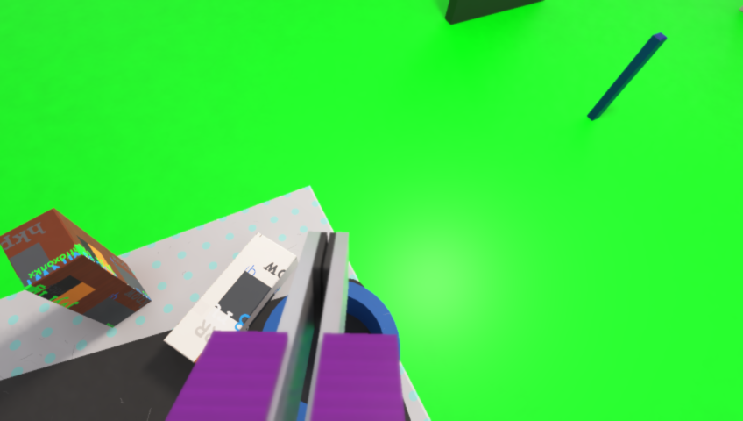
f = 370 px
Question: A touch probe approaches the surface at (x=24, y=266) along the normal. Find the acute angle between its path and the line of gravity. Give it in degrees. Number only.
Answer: 0

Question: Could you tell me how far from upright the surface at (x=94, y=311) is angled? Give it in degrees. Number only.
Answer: 0

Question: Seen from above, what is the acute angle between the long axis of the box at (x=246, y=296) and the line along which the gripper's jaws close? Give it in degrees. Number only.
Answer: 60

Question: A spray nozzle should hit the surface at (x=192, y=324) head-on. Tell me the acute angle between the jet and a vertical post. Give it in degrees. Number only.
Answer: 0

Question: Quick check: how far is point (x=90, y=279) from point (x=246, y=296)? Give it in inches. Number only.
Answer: 4

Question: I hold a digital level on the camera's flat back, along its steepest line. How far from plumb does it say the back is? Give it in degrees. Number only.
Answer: 60

